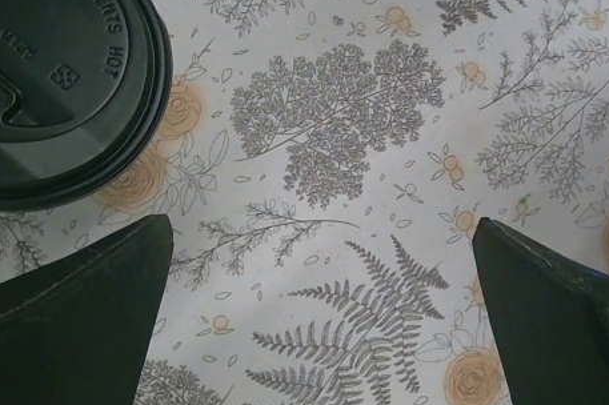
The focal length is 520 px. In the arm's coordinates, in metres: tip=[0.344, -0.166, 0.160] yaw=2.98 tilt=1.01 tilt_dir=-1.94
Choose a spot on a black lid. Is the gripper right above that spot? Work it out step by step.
Black lid: at (43, 59)
Spot straight below the gripper: (244, 225)
Error right in the picture ≈ -0.079 m
Error up in the picture ≈ 0.049 m
Picture right, in the arm's axes = (cos(yaw), sin(yaw)) = (cos(2.98), sin(2.98)) = (-0.987, 0.161)
Picture up, in the arm's axes = (-sin(yaw), cos(yaw)) = (-0.161, -0.987)
Move = error right × picture right + error up × picture up = -0.079 × (-0.987, 0.161) + 0.049 × (-0.161, -0.987) = (0.070, -0.061) m
Goal = tip + move = (0.344, -0.166) + (0.070, -0.061) = (0.414, -0.227) m
Distance to move = √(0.070² + (-0.061)²) = 0.093 m
Lined up (within 0.02 m)? 0.093 ≥ 0.02, so no
